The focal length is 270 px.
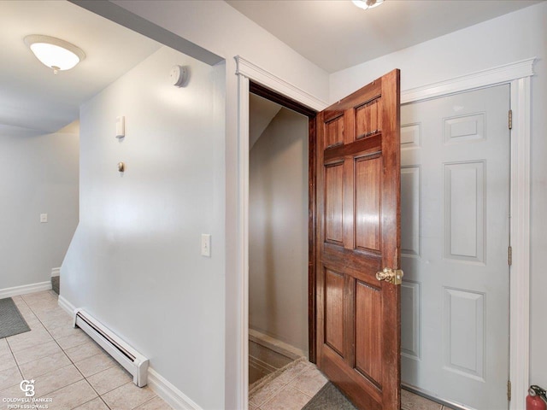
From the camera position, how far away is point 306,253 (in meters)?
2.45

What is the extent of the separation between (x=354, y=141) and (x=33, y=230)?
4751mm

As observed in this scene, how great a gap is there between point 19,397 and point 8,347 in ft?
3.08

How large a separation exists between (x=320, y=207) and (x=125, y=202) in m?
1.61

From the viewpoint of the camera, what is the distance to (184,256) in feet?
5.59

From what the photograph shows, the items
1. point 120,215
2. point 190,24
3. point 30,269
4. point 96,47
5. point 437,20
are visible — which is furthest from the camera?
point 30,269

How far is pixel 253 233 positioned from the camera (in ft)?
9.75

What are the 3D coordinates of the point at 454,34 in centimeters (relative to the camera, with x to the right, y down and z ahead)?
(113, -107, 171)

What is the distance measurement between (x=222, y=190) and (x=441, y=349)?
1.73 meters

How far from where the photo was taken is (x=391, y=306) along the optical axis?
1.46 metres

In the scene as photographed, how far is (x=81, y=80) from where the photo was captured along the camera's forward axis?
2.38 m

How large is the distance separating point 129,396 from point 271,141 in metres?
2.34

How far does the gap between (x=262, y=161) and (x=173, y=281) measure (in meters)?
1.52

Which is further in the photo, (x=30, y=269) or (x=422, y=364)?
(x=30, y=269)

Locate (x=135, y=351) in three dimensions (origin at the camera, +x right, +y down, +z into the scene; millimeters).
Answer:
(-1057, 1123, 2096)

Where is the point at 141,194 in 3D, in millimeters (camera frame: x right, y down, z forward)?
(-1006, -81, 2084)

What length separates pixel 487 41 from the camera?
1617mm

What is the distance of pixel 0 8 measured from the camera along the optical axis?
148 centimetres

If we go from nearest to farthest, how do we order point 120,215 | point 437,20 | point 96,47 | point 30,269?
point 437,20
point 96,47
point 120,215
point 30,269

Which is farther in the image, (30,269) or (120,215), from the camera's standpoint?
(30,269)

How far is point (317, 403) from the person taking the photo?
1.76 m

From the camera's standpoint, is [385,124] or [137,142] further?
[137,142]

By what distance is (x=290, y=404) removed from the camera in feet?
5.74
